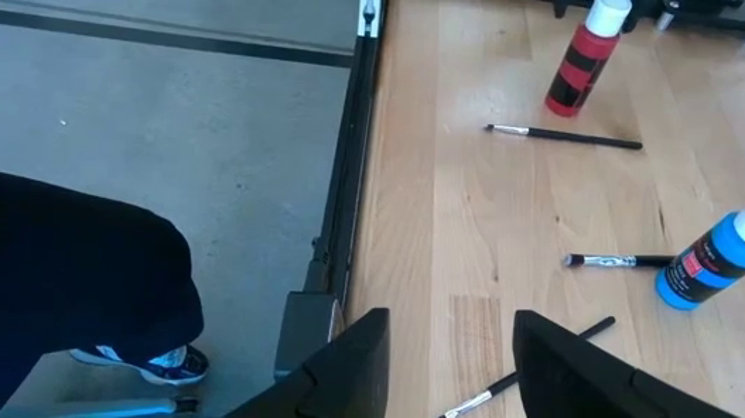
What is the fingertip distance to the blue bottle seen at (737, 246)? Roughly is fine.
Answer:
237 millimetres
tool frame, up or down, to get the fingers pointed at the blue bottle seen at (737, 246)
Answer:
down
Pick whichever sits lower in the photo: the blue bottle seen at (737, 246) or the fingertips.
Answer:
the fingertips
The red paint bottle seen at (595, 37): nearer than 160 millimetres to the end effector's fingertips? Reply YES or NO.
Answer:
NO
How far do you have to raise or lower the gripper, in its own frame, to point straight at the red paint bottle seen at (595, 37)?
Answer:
86 millimetres up
